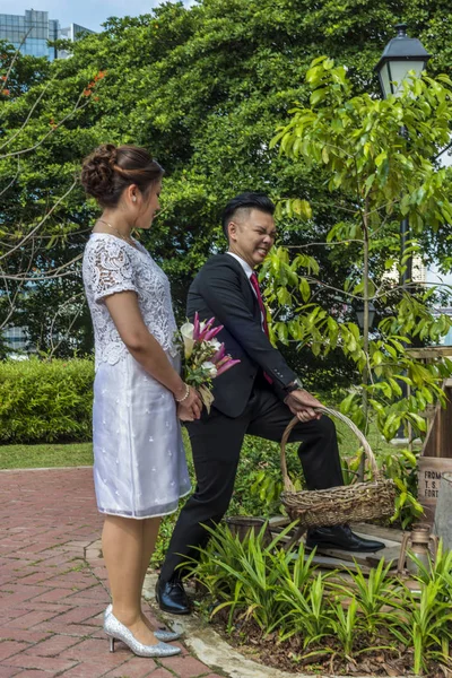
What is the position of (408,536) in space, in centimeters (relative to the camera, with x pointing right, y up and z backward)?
(95, -103, -448)

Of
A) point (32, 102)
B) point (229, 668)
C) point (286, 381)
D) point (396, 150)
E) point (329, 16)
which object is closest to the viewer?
point (229, 668)

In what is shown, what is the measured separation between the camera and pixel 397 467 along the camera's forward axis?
5.73m

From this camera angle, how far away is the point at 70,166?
19891mm

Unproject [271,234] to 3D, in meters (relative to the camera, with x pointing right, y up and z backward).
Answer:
(0.25, 0.56, -4.61)

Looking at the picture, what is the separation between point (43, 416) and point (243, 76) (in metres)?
9.32

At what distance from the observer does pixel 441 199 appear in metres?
5.24

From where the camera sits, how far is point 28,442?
47.4 feet

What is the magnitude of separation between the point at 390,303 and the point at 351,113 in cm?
1540

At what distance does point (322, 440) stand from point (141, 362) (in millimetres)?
1401

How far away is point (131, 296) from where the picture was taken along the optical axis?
11.4 ft

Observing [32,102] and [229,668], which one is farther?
[32,102]

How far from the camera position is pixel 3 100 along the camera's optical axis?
21.6 m

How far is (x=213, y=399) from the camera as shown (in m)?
3.92

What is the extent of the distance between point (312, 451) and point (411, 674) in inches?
52.1

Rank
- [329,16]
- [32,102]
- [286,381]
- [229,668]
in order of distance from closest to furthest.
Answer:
[229,668] < [286,381] < [329,16] < [32,102]

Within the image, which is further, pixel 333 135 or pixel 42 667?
pixel 333 135

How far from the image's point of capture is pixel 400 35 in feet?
27.9

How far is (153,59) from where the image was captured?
2134 centimetres

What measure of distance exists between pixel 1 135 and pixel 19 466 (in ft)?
47.6

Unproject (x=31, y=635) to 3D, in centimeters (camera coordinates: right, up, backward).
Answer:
(-92, -140, -405)

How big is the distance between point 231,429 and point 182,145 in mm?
16755

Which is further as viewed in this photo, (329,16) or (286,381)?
(329,16)
